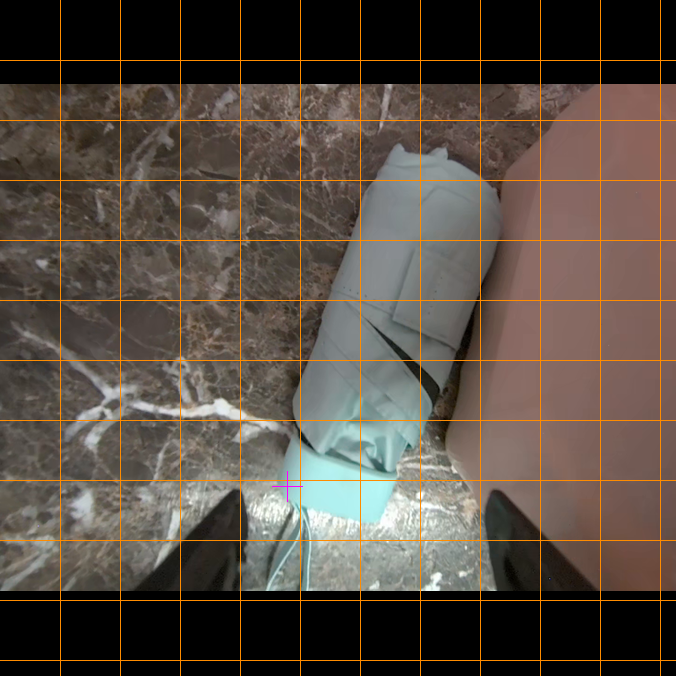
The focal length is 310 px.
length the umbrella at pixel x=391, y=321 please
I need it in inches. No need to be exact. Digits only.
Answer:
8
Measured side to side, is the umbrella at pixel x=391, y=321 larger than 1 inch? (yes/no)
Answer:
yes
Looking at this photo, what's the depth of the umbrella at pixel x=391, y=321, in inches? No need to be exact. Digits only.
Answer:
5
